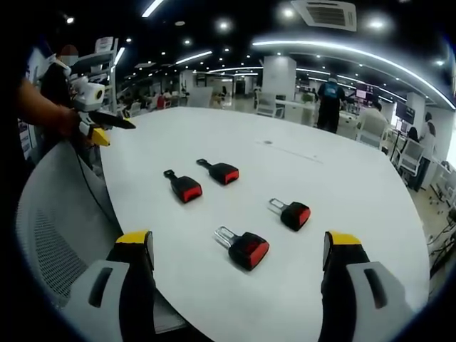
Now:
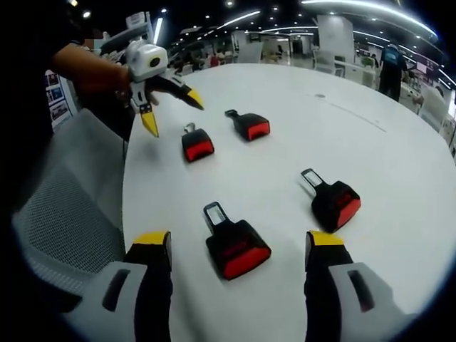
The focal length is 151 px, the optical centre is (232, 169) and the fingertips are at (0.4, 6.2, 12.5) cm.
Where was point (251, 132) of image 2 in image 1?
[227, 178]
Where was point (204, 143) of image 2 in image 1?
[195, 187]
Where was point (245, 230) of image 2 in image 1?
[252, 236]
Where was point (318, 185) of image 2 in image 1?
[281, 207]
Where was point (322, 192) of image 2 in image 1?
[285, 210]
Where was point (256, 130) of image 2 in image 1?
[230, 176]
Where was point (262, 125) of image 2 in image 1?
[234, 172]
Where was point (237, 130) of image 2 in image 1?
[212, 176]
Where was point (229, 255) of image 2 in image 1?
[248, 251]
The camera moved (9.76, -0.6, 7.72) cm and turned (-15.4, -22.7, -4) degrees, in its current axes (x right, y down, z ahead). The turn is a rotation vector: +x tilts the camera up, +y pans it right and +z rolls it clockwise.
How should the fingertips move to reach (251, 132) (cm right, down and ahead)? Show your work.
Match in image 1: (227, 178)
Lens distortion: small
Without the rotation = (227, 178) rotated by (15.4, 22.7, 4) degrees = (291, 137)
Shift in x = 291 − 251 = 40 px
Pixels from centre = 291 − 232 = 59 px
Depth = (focal length × move right − pixels from centre × move ahead) / shift = (151 × 9.76 − 59 × 7.72) / 40 = (1473.76 − 455.48) / 40 = 1018.28 / 40 = 25.5 cm
Right of the camera ≈ 3.4 cm
Down from the camera ≈ -6.4 cm
Offset = (right, down, depth) − fingertips = (3.4, -6.4, 25.5) − (0.4, 6.2, 12.5) = (3.0, -12.6, 13.0) cm
Would the fingertips close on that exact spot? no
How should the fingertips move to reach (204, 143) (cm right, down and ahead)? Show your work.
Match in image 1: (195, 187)
Lens distortion: small
Without the rotation = (195, 187) rotated by (15.4, 22.7, 4) degrees = (256, 145)
Shift in x = 256 − 204 = 52 px
Pixels from centre = 256 − 232 = 24 px
Depth = (focal length × move right − pixels from centre × move ahead) / shift = (151 × 9.76 − 24 × 7.72) / 52 = (1473.76 − 185.28) / 52 = 1288.48 / 52 = 24.8 cm
Right of the camera = (x − centre x) × depth / focal length = (204 − 232) × 24.8 / 151 = -4.6 cm
Down from the camera = (y − centre y) × depth / focal length = (143 − 169) × 24.8 / 151 = -4.3 cm
Offset = (right, down, depth) − fingertips = (-4.6, -4.3, 24.8) − (0.4, 6.2, 12.5) = (-5.0, -10.5, 12.3) cm
Would the fingertips close on that exact spot? no
